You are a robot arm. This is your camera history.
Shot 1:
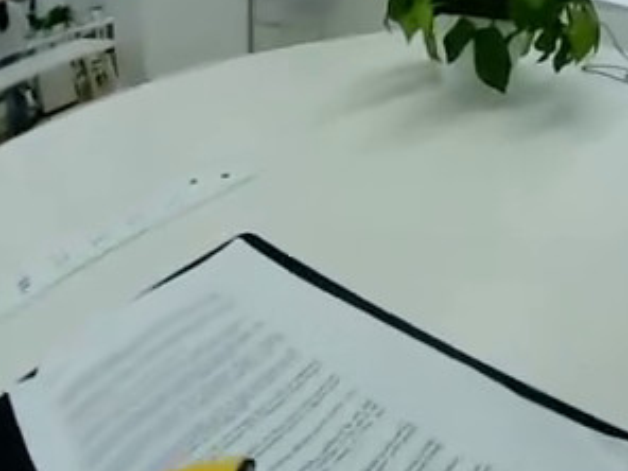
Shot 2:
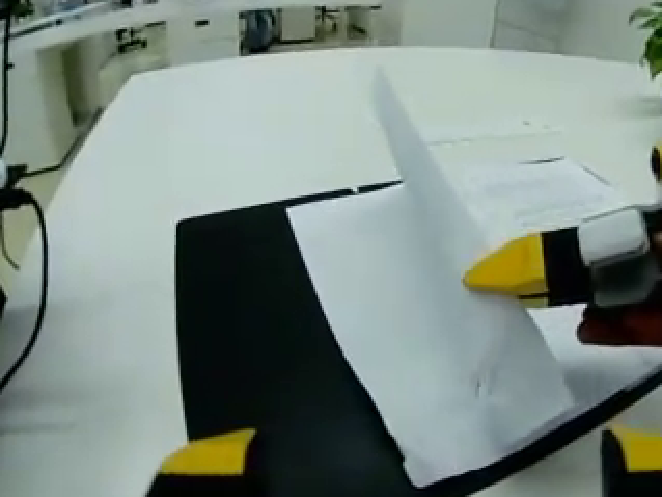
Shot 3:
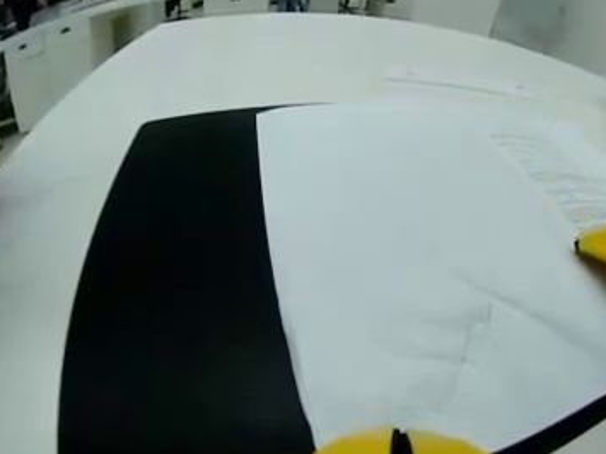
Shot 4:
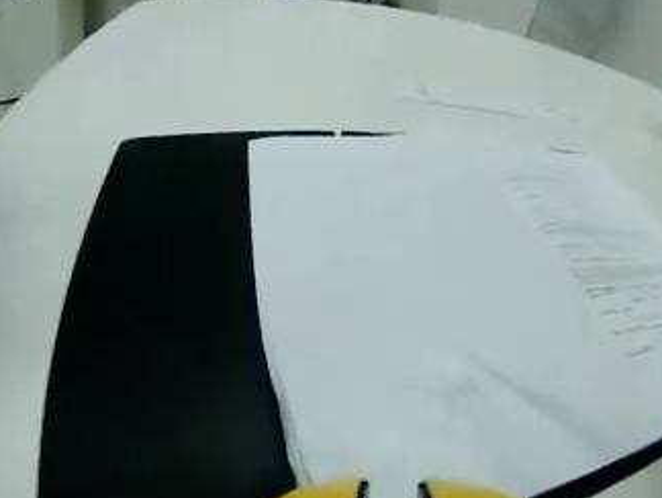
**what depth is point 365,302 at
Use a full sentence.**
Seen from the camera, point 365,302 lies at a depth of 22.4 centimetres.

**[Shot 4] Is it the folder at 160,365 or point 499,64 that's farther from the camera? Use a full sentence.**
Comparing how far the folder at 160,365 and point 499,64 are from the camera, the farther is point 499,64.

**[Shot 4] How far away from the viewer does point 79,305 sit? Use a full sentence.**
Along the camera's viewing axis, point 79,305 is 20.4 centimetres out.

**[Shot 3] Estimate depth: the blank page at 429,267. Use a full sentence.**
The estimated depth of the blank page at 429,267 from the camera is 17.0 centimetres.

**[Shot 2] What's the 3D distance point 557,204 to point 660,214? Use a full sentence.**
The real-world distance between point 557,204 and point 660,214 is approximately 25.2 centimetres.

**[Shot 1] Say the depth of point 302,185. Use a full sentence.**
The camera is separated from point 302,185 by 42.3 centimetres.

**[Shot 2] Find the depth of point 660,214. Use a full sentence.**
Point 660,214 lies at roughly 16.3 centimetres from the camera.

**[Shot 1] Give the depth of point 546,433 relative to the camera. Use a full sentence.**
Point 546,433 has a depth from the camera of 16.9 centimetres.

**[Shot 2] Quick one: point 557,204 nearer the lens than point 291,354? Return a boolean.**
False

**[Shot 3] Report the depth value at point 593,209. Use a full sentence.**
Relative to the camera, point 593,209 sits at a depth of 21.1 centimetres.

